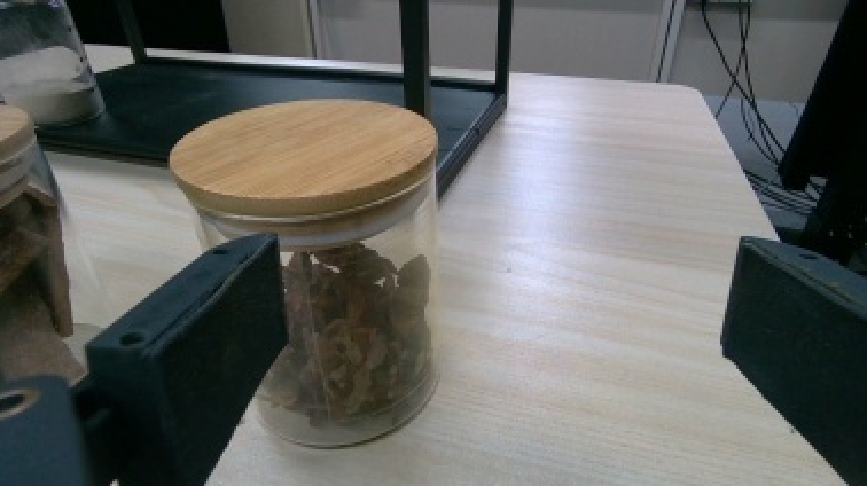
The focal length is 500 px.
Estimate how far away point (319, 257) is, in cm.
11.2
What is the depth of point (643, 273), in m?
0.225
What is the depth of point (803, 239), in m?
1.116
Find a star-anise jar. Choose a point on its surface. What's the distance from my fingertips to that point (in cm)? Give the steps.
Where the fingertips would meet: pixel (495, 259), depth ~ 11.2 cm
Star-anise jar: pixel (308, 170), depth ~ 11.4 cm
Ahead = object depth - fingertip depth = 11.4 - 11.2 = 0.2 cm
Right of the fingertips ~ -4.3 cm
Down from the fingertips ~ -2.0 cm
Straight-line distance = sqrt(ahead**2 + right**2 + down**2) = sqrt(0.2**2 + (-4.3)**2 + (-2.0)**2) = 4.7 cm
